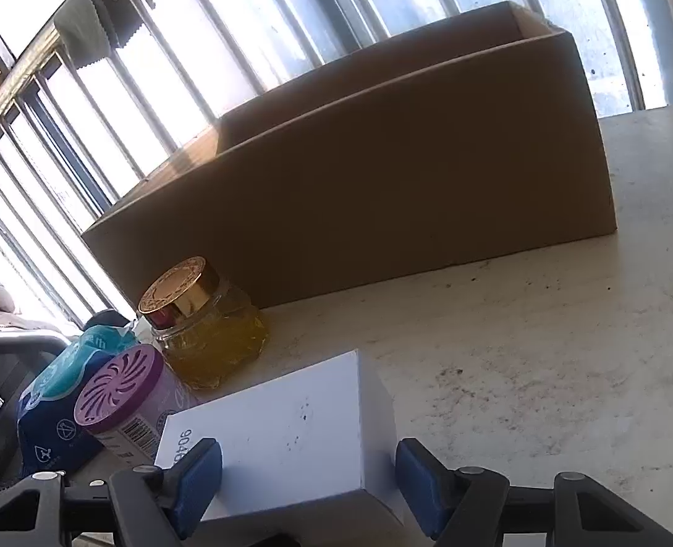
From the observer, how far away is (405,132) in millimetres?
232

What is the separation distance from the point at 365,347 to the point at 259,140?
5.21 inches

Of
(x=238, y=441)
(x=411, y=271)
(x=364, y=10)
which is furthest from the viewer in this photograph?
(x=364, y=10)

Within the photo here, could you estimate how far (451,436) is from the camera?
180 millimetres

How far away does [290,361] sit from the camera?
0.275 m

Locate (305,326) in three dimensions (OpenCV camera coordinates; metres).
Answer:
(-0.020, 0.034, 0.298)

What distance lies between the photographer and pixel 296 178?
266 mm

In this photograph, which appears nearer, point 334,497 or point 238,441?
point 334,497

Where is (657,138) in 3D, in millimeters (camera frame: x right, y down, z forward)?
(253, -116, 292)

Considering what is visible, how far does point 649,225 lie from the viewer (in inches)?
8.80

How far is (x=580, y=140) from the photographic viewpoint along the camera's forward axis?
20.6 centimetres

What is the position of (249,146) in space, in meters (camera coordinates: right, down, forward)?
(-0.049, -0.075, 0.261)

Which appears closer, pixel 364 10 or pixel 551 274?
pixel 551 274

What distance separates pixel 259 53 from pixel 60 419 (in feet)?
2.254

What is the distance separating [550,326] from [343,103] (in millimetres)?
152

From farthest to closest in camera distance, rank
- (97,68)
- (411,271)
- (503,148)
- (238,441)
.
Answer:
(97,68)
(411,271)
(503,148)
(238,441)

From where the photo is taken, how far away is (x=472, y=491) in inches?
3.24

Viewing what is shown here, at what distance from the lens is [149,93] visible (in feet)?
2.751

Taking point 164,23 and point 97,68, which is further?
point 97,68

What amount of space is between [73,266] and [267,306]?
47.03 inches

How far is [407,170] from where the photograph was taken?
246mm

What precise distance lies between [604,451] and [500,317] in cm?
9.5

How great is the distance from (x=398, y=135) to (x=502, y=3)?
0.960 ft
